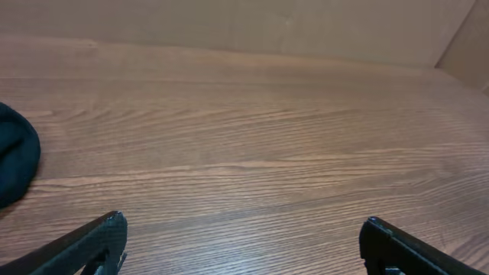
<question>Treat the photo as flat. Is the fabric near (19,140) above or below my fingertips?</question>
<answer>above</answer>
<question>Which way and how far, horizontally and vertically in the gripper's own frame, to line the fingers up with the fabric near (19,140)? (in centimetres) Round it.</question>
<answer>22 to the left, 4 down</answer>
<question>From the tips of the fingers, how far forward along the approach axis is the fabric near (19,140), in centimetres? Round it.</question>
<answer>15</answer>
